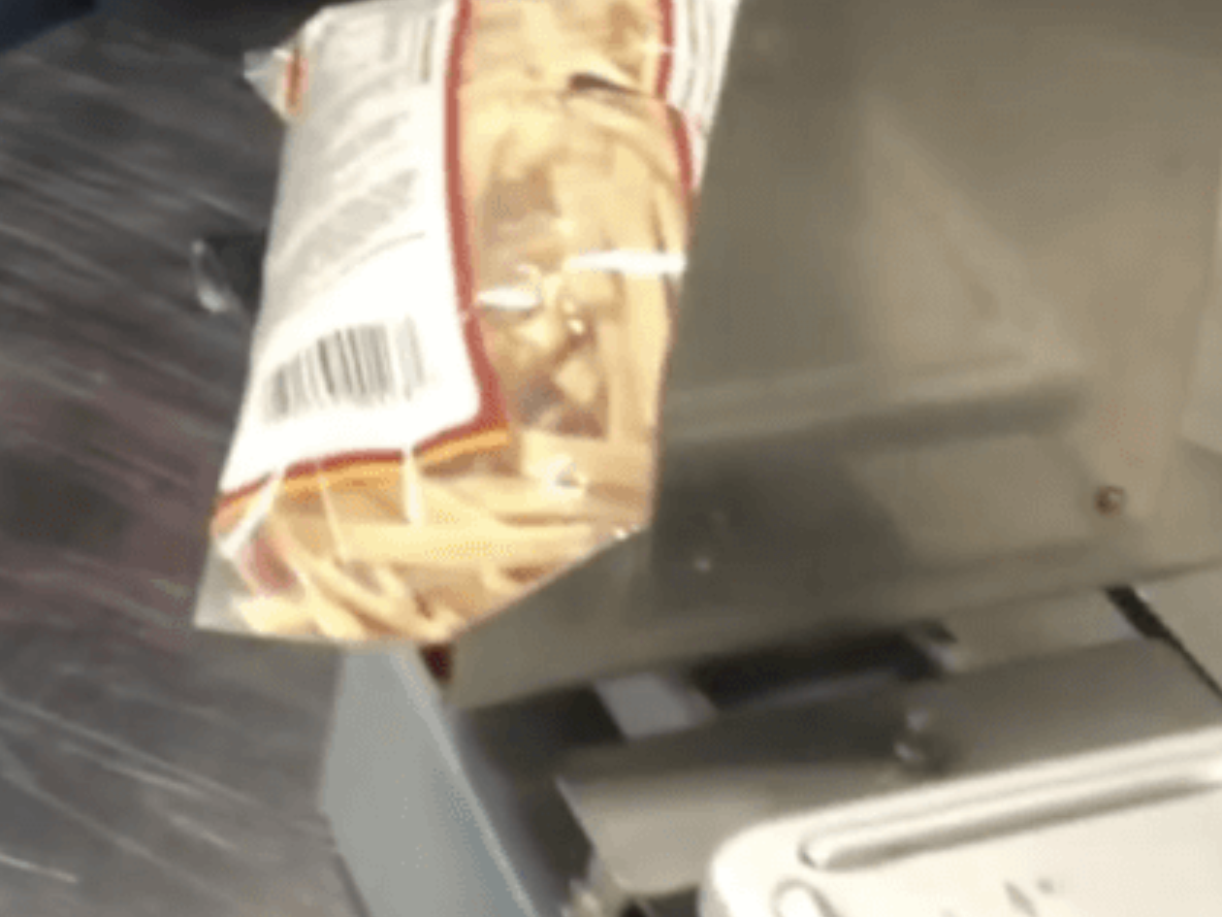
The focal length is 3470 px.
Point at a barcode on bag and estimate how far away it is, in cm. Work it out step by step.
Location: (347, 374)
Edge pixels: (263, 397), (420, 353)
Span in pixels = sqrt((420 - 263)**2 + (397 - 353)**2) = 163 px
Real span ~ 5.0 cm
Distance from the camera = focal length * real span / span in pixels = 3470 * 5.0 / 163 = 106.4 cm
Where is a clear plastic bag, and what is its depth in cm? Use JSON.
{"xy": [466, 295], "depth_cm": 105.9}
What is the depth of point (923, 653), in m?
1.103
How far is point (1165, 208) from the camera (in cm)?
104.1
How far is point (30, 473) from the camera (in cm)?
128.3
